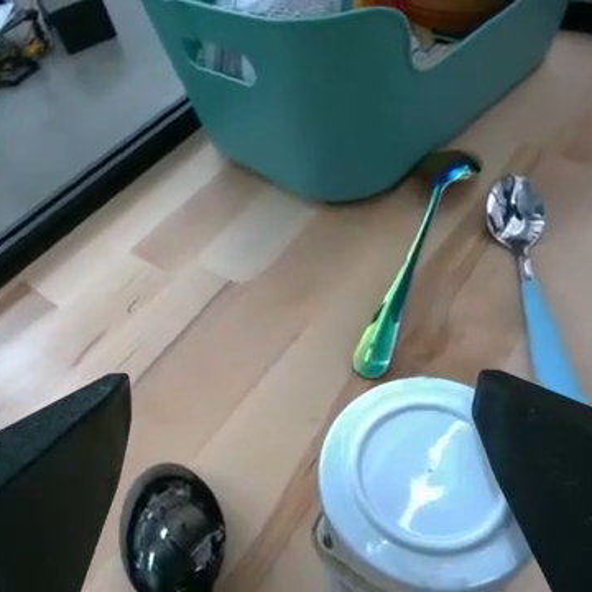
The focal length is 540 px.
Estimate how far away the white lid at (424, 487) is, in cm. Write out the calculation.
True size ≈ 3.3 cm
Edges: (329, 521), (489, 465)
Apparent size = √((489 - 329)² + (521 - 465)²) = 170 px
Depth = focal length × true size / apparent size = 540 × 3.3 / 170 = 10.5 cm
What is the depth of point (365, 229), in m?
0.304
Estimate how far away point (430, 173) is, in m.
0.311
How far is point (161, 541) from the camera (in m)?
0.195
